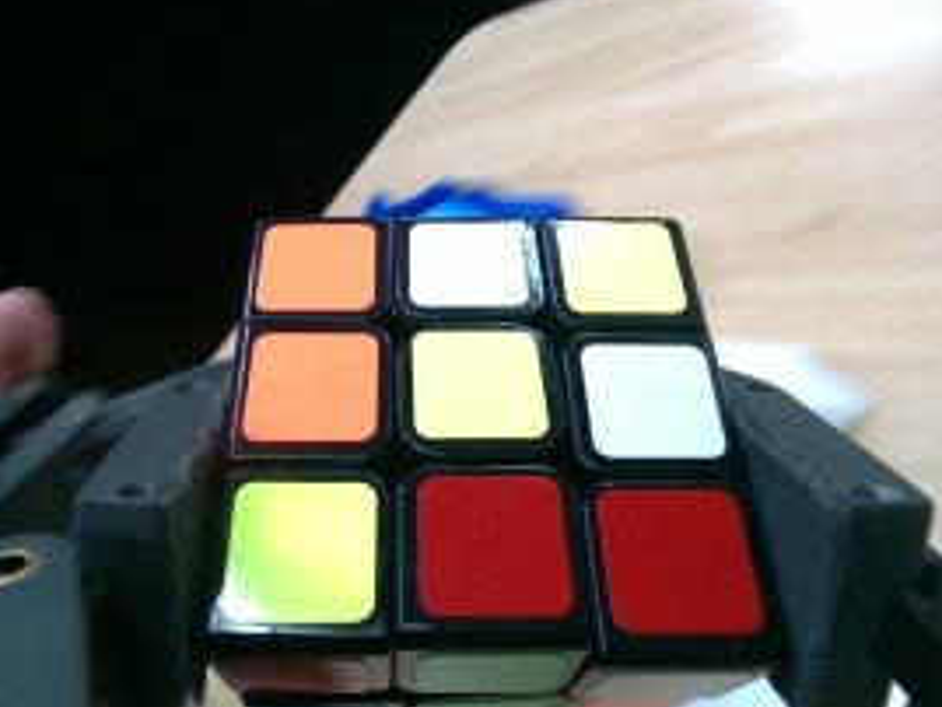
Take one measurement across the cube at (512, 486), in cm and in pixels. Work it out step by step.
Real size ≈ 5.7 cm
Opposite edges: (229, 493), (744, 481)
Size in pixels = √((744 - 229)² + (493 - 481)²) = 515 px
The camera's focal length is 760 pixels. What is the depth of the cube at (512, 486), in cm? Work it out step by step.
Depth = focal length × real size / size in pixels = 760 × 5.7 / 515 = 8.4 cm
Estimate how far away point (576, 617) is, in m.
0.08
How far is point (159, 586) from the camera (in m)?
0.07
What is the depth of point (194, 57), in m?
1.11
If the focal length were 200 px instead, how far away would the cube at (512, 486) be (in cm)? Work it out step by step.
Depth = focal length × real size / size in pixels = 200 × 5.7 / 515 = 2.2 cm
